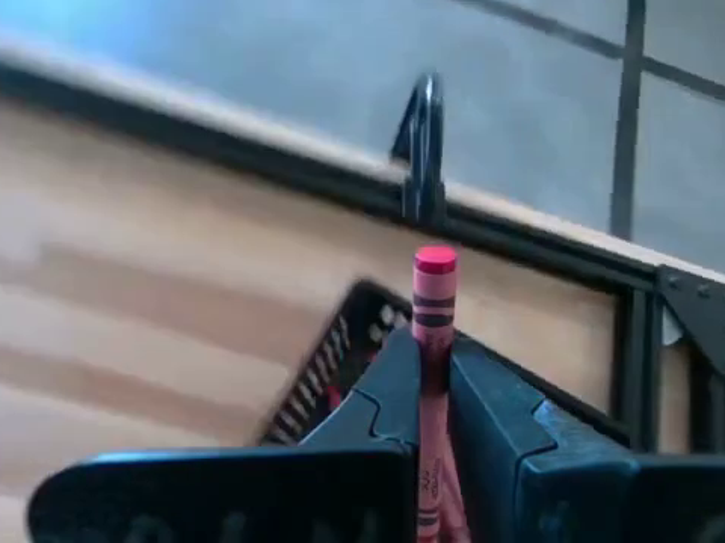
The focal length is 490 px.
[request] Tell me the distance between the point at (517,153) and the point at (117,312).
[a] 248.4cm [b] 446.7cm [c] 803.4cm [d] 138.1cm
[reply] d
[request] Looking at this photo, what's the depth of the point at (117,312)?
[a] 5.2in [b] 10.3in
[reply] b
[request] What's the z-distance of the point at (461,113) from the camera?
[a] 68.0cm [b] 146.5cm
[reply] b
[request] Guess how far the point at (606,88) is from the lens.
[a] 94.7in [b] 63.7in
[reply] b
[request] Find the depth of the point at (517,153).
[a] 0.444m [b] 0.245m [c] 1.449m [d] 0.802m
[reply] c
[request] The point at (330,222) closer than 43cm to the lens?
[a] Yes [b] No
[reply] a
